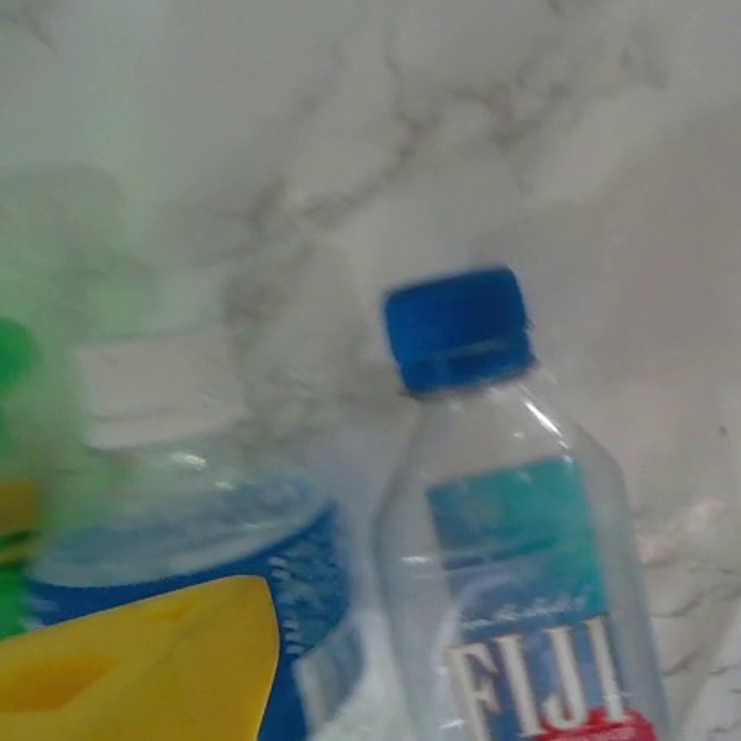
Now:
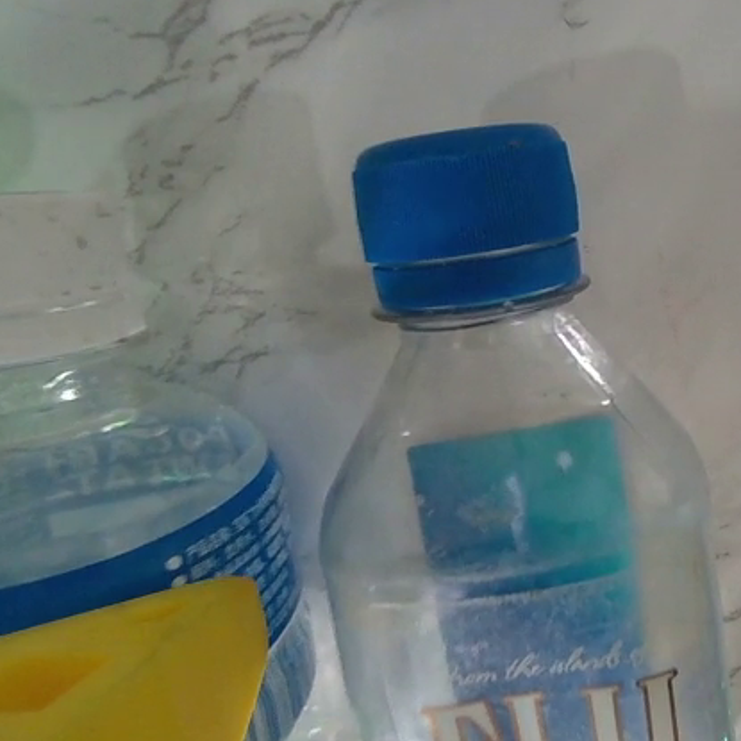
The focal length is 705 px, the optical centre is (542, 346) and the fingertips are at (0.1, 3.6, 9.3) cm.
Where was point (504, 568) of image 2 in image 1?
[492, 556]
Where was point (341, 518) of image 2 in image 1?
[385, 528]
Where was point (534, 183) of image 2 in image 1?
[497, 304]
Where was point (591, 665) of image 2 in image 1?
[550, 610]
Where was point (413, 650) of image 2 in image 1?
[436, 609]
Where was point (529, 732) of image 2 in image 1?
[513, 663]
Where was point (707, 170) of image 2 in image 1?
[623, 283]
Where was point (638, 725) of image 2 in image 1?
[585, 653]
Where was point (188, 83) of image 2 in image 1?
[265, 247]
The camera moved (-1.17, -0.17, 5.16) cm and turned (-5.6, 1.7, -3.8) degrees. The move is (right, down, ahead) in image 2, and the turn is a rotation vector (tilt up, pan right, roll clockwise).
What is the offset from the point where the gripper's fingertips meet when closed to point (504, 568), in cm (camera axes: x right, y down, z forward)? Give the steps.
In image 1: (492, 556)
Lens distortion: small
With the camera's turn undone = (492, 556) rotated by (5.6, -1.7, 3.8) degrees = (461, 479)
Shift in y = 479 - 568 = -89 px
Pixels from centre = 479 - 346 = 133 px
Depth = (focal length · move down - pixels from centre · move ahead) / shift = (705 · (-0.17) - 133 · 5.16) / (-89) = (-119.85 - 686.28) / (-89) = -806.13 / (-89) = 9.1 cm
Right of the camera = (x - centre x) · depth / focal length = (504 - 542) · 9.1 / 705 = -0.5 cm
Down from the camera = (y - centre y) · depth / focal length = (568 - 346) · 9.1 / 705 = 2.9 cm
Offset = (right, down, depth) - fingertips = (-0.5, 2.9, 9.1) - (0.1, 3.6, 9.3) = (-0.6, -0.7, -0.2) cm
Would the fingertips close on that exact spot? yes
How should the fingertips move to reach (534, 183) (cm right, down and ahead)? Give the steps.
In image 1: (497, 304)
Lens distortion: small
With the camera's turn undone = (497, 304) rotated by (5.6, -1.7, 3.8) degrees = (481, 230)
Shift in x = 481 - 534 = -53 px
Pixels from centre = 481 - 542 = -61 px
Depth = (focal length · move right - pixels from centre · move ahead) / shift = (705 · (-1.17) - (-61) · 5.16) / (-53) = (-824.85 - (-314.76)) / (-53) = -510.09 / (-53) = 9.6 cm
Right of the camera = (x - centre x) · depth / focal length = (534 - 542) · 9.6 / 705 = -0.1 cm
Down from the camera = (y - centre y) · depth / focal length = (183 - 346) · 9.6 / 705 = -2.2 cm
Offset = (right, down, depth) - fingertips = (-0.1, -2.2, 9.6) - (0.1, 3.6, 9.3) = (-0.2, -5.8, 0.3) cm
Would the fingertips close on that exact spot? no
